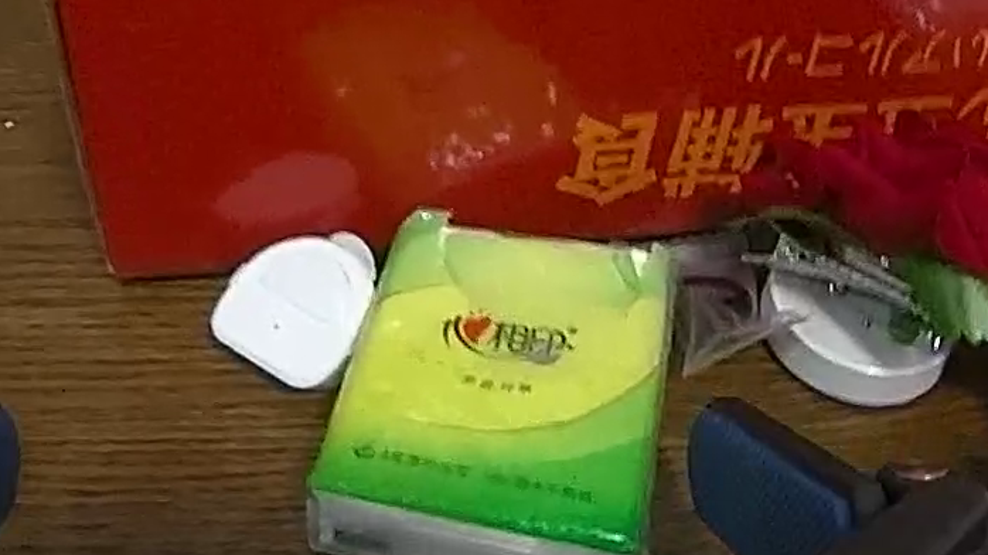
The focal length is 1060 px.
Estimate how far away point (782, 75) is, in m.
0.18
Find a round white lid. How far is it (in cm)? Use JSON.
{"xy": [858, 356], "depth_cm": 17.2}
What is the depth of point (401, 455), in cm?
14.7
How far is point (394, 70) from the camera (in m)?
0.17
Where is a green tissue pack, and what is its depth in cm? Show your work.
Position in the image: (497, 405)
Edges: (340, 385), (659, 436)
Apparent size = sqrt((659 - 340)^2 + (436 - 385)^2) = 323 px
Actual size ≈ 4.9 cm
Depth = focal length * actual size / apparent size = 1060 * 4.9 / 323 = 16.1 cm
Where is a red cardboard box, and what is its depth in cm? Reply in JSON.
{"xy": [646, 64], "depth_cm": 17.8}
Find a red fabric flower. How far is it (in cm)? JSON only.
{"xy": [915, 191], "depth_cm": 15.5}
